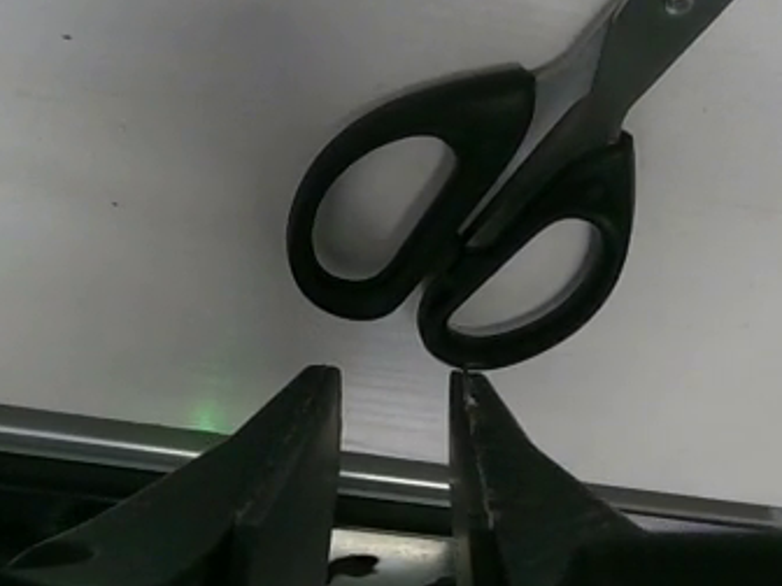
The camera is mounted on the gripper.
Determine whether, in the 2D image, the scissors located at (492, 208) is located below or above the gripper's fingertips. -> above
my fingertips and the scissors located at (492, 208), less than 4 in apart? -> yes
